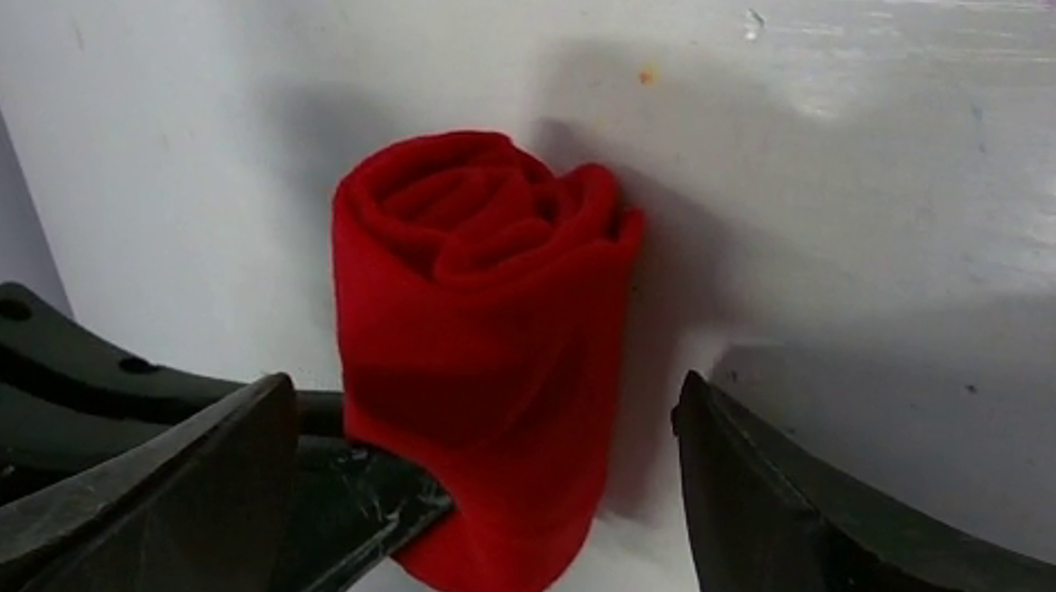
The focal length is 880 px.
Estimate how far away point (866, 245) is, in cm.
11.8
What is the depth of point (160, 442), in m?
0.11
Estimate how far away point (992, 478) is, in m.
0.12
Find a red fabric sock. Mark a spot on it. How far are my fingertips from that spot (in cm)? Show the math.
Where the fingertips would meet: at (483, 401), depth ≈ 14.9 cm
Red fabric sock: at (480, 263), depth ≈ 13.2 cm
Forward = object depth - fingertip depth = 13.2 - 14.9 = -1.7 cm
Right of the fingertips ≈ 0.0 cm
Down from the fingertips ≈ -2.3 cm
Total distance = sqrt(forward^2 + right^2 + down^2) = sqrt((-1.7)^2 + 0.0^2 + (-2.3)^2) = 2.9 cm
